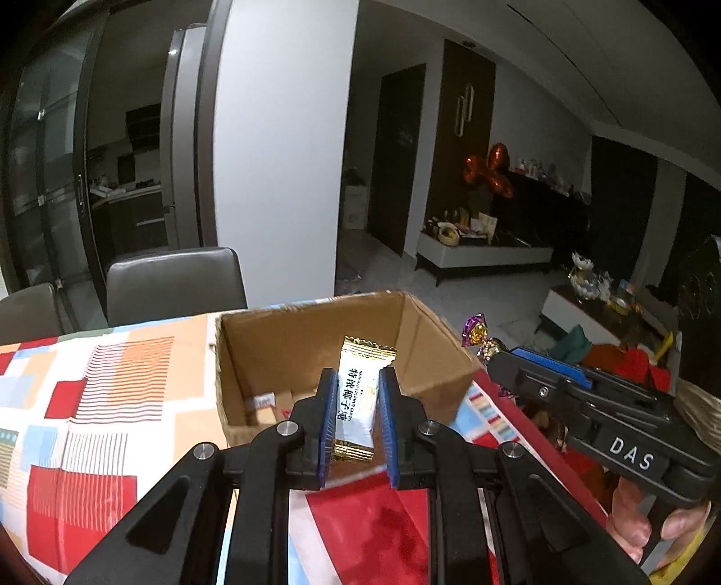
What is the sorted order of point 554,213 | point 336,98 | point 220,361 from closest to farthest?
point 220,361
point 336,98
point 554,213

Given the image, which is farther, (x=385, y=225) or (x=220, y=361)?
(x=385, y=225)

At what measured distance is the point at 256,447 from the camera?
70mm

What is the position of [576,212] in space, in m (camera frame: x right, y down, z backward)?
(3.205, -1.380, -2.945)

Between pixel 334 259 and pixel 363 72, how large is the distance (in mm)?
2982

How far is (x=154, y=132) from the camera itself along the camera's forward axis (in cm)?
212.7

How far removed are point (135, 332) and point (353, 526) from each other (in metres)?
0.54

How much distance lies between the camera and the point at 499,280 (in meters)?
2.69

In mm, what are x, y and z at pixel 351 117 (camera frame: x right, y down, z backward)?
(-80, -2510, -3060)

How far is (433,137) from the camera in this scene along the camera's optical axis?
207.9cm

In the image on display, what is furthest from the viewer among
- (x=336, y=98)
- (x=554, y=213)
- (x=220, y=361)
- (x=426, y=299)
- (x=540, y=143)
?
(x=554, y=213)

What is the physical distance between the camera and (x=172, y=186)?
1.12 meters

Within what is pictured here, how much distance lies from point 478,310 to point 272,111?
1977mm

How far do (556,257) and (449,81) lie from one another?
2.76m

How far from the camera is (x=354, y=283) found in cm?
182.0

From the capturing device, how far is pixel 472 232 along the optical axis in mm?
2313

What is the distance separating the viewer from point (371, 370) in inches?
4.98

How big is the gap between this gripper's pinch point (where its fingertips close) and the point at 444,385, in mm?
130

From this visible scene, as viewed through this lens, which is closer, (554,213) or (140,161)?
(140,161)

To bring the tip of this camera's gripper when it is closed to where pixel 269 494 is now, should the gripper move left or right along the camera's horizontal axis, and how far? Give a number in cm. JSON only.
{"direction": "left", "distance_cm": 2.1}

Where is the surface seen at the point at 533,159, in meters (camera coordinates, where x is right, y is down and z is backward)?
(2.127, -1.766, -2.497)

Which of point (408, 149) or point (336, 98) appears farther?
point (408, 149)

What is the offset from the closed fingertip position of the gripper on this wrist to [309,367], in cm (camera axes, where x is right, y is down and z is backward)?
(-6.3, 4.6, -22.7)

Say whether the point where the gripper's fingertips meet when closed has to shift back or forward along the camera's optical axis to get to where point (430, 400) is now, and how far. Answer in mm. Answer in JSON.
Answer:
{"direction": "forward", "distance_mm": 102}

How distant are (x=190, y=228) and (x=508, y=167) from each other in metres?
2.88

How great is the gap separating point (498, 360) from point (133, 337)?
2.004ft

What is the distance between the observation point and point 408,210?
8.807 ft
